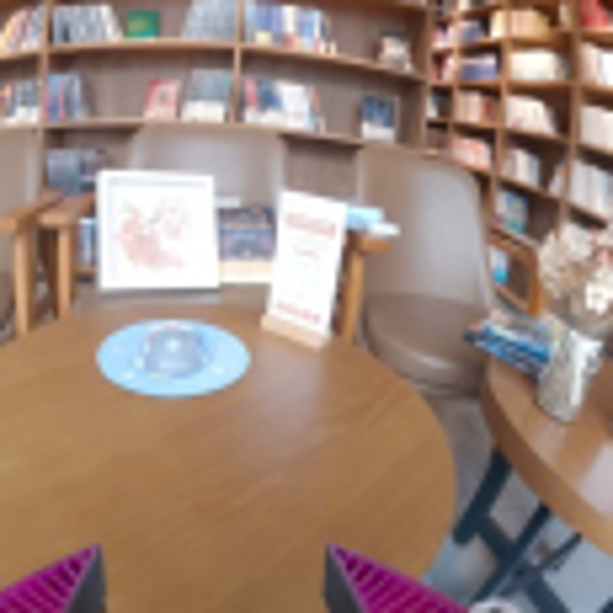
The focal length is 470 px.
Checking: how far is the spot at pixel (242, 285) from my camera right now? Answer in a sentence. The camera is 114.8cm from the spot at pixel (242, 285).
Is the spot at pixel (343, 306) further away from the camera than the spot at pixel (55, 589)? yes
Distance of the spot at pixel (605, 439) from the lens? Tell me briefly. Depth: 58.9cm.
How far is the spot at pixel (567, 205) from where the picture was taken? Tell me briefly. 233.3cm from the camera.
